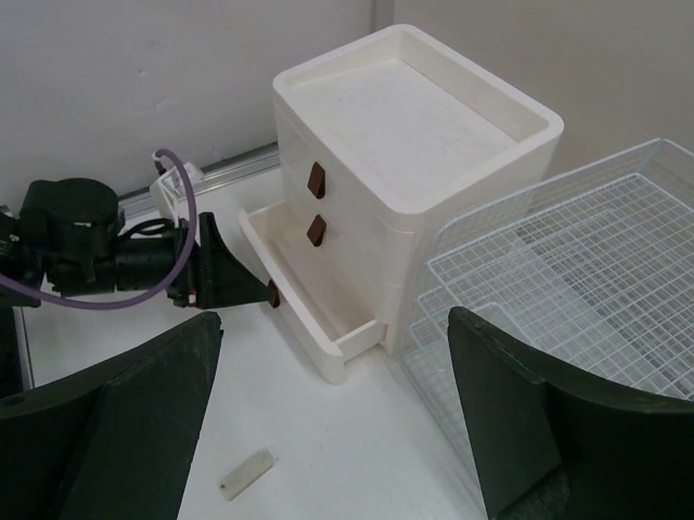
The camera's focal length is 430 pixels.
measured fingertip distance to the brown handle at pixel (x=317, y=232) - 36.4 cm
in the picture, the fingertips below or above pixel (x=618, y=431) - above
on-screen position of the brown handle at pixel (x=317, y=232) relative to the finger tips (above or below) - above
